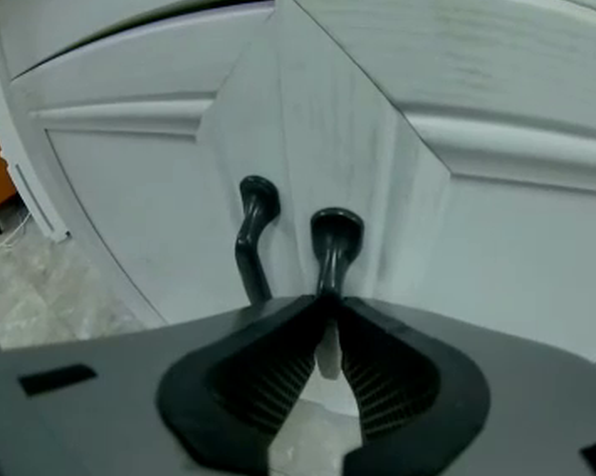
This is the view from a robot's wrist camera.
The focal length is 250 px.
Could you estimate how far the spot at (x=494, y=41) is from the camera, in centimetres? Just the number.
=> 3.9
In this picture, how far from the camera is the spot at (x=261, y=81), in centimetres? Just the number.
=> 7.3
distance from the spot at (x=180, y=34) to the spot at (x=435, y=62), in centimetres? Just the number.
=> 8.7
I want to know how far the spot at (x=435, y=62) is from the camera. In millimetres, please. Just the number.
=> 50
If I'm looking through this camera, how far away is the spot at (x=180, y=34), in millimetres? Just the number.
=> 69
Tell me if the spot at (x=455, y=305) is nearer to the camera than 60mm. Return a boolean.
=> False
